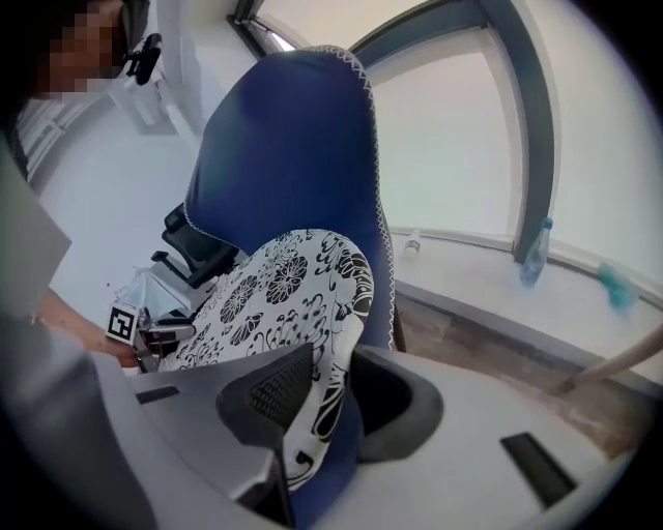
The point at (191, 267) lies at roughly 102.3 cm from the camera.
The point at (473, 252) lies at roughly 47.3 cm from the camera.
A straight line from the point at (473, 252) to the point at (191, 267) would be 178.0 cm long.
